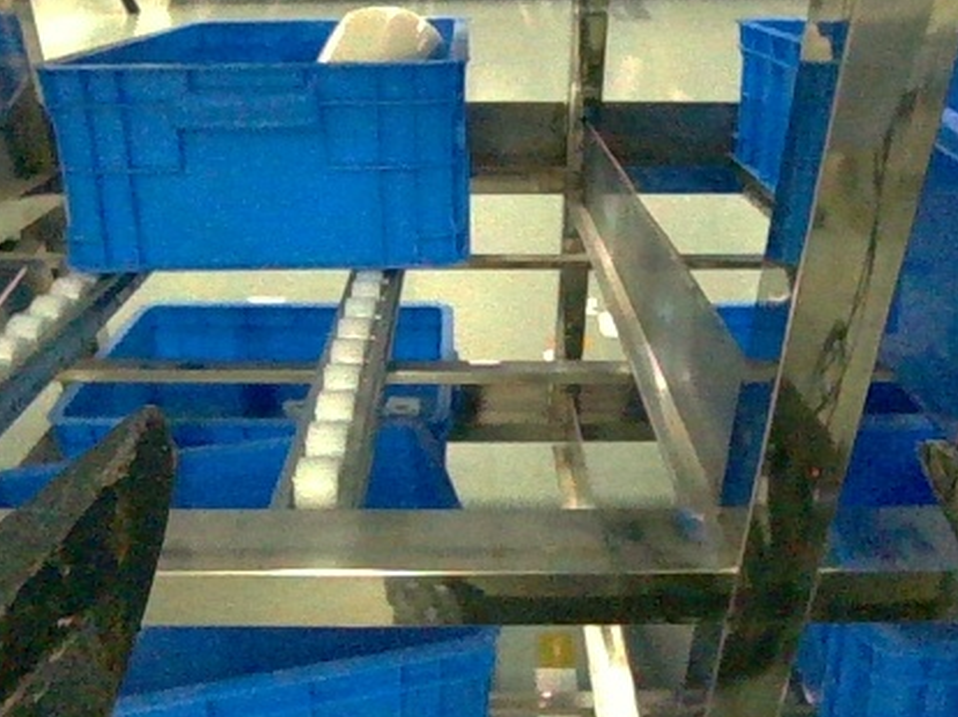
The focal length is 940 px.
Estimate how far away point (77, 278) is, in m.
0.731
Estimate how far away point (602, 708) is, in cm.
86.2
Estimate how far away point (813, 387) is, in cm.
37.3
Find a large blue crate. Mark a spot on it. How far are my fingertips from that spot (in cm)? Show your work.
Where the fingertips would meet: pixel (570, 444), depth ≈ 10.0 cm
Large blue crate: pixel (216, 149), depth ≈ 69.3 cm
Forward = object depth - fingertip depth = 69.3 - 10.0 = 59.3 cm
Right of the fingertips ≈ -21.0 cm
Down from the fingertips ≈ -8.4 cm
Total distance = sqrt(forward^2 + right^2 + down^2) = sqrt(59.3^2 + (-21.0)^2 + (-8.4)^2) = 63.5 cm
